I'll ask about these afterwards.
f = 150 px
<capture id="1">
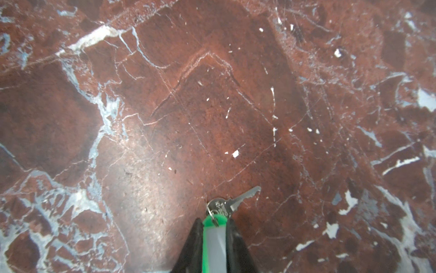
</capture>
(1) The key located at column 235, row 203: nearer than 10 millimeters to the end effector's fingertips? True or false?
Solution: False
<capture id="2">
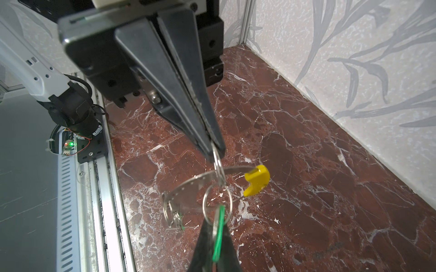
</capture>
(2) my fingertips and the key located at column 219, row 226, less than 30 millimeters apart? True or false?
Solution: True
